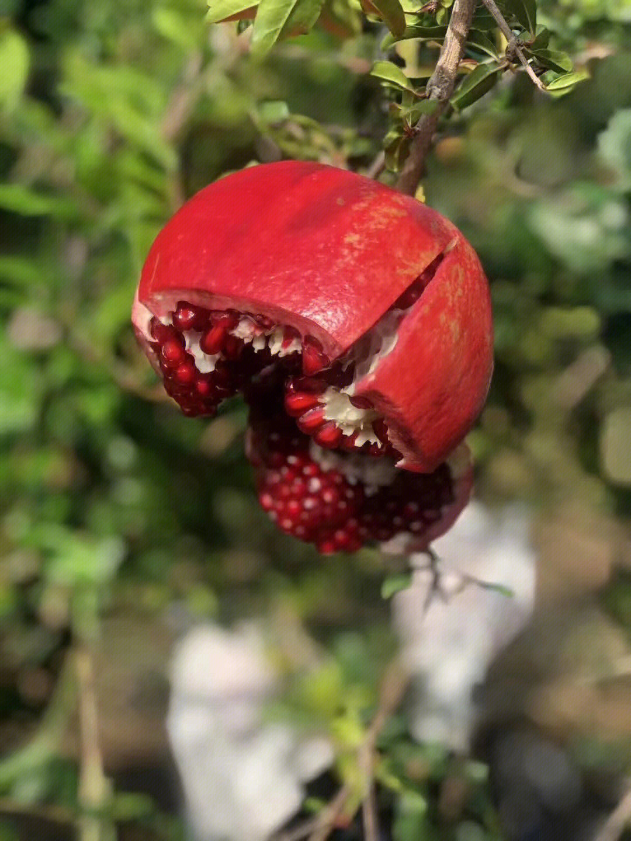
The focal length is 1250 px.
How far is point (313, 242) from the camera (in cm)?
28.9
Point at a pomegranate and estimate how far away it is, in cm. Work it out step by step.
Location: (328, 346)
Edges: (221, 181), (446, 527)
Size in pixels = sqrt((446 - 221)^2 + (527 - 181)^2) = 413 px
Physical size: about 10.0 cm
Depth = focal length * physical size / size in pixels = 1250 * 10.0 / 413 = 30.3 cm
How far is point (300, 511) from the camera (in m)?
0.372
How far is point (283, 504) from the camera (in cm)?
37.5
